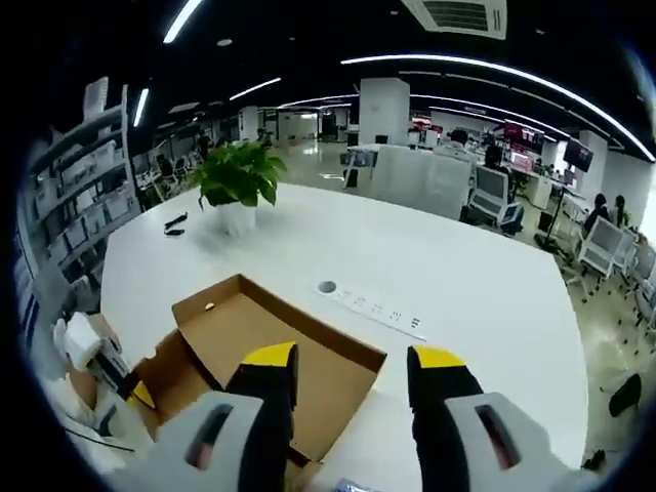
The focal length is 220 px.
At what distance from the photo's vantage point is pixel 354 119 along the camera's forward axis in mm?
5140

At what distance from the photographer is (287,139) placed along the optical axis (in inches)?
217.72

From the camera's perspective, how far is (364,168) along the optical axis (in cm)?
403.5

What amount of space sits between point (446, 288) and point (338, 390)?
365mm

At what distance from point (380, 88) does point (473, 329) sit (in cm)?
599.3

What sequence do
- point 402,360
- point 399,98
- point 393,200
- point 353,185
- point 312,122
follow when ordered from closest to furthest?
point 402,360 < point 393,200 < point 353,185 < point 399,98 < point 312,122

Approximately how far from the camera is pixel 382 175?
1.015 metres

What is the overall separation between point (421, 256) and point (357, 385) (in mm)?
444

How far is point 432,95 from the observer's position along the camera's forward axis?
4.463m

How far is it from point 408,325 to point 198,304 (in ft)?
1.289

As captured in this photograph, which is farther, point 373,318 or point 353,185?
point 353,185

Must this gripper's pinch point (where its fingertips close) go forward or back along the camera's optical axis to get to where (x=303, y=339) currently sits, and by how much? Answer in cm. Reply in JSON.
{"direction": "forward", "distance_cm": 17.4}

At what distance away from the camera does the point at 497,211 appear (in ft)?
5.836

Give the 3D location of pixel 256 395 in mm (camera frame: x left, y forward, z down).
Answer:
(32, 60, 52)

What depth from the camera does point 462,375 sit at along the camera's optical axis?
0.067 meters

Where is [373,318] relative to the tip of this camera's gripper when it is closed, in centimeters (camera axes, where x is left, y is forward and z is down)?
(-4.5, 28.9, 8.2)

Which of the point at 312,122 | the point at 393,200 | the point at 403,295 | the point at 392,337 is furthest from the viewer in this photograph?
the point at 312,122

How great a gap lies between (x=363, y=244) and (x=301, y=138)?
5960 mm

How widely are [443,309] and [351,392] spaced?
29.0 cm

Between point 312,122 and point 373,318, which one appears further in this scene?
point 312,122

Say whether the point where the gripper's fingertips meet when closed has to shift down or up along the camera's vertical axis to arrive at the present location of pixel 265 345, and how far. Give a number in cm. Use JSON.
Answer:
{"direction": "down", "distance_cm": 8.6}

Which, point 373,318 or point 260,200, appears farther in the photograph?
point 260,200

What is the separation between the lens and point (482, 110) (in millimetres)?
4017

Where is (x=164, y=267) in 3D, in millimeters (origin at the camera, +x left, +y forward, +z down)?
(619, 542, 59)

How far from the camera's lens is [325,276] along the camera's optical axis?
20.91 inches

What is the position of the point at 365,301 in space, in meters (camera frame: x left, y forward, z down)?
(-0.042, 0.457, 0.112)

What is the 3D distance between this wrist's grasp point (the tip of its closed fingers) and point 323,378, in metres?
0.169
